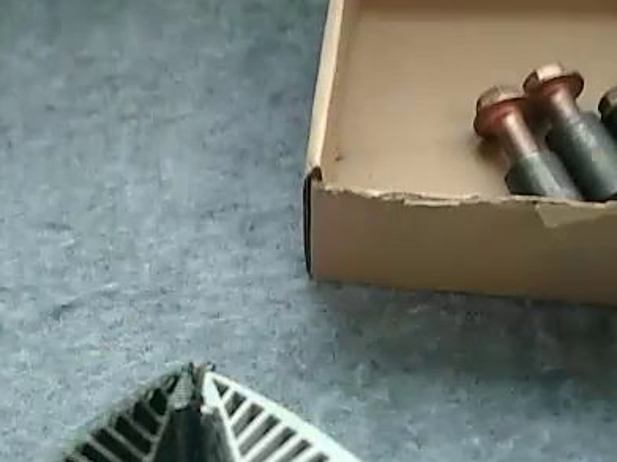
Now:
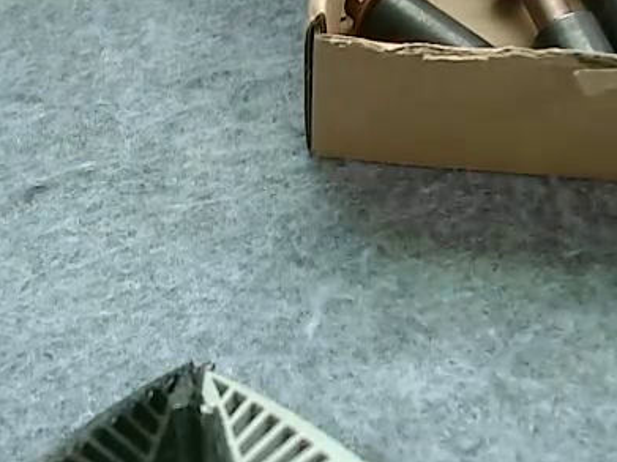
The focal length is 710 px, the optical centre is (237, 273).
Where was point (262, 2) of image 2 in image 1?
[267, 144]
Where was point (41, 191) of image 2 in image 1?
[68, 309]
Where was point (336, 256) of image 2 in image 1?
[334, 370]
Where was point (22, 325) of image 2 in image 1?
[48, 432]
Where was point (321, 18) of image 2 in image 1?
[317, 169]
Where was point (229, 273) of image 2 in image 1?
hidden
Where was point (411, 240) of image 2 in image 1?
[400, 356]
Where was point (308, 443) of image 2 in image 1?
on the gripper
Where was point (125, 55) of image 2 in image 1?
[146, 190]
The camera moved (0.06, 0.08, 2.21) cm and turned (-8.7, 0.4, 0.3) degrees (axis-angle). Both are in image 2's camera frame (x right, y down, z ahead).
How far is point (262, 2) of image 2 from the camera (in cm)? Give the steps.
Match in image 1: (267, 144)
Lens distortion: small
Without the rotation = (267, 144) rotated by (8.7, -0.4, -0.3) degrees = (262, 28)
Parallax in y = 28 - 2 = 26 px
Pixels from centre = 28 - 273 = -245 px
Depth = (focal length * move down - pixels from centre * move ahead) / parallax = (710 * 0.08 - (-245) * 2.21) / 26 = (56.8 - (-541.45)) / 26 = 598.25 / 26 = 23.0 cm
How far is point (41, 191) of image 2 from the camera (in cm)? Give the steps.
Match in image 1: (68, 309)
Lens distortion: small
Without the rotation = (68, 309) rotated by (8.7, -0.4, -0.3) degrees = (62, 202)
Parallax in x = 62 - 41 = 21 px
Pixels from centre = 62 - 237 = -175 px
Depth = (focal length * move right - pixels from centre * move ahead) / parallax = (710 * 0.06 - (-175) * 2.21) / 21 = (42.6 - (-386.75)) / 21 = 429.35 / 21 = 20.4 cm
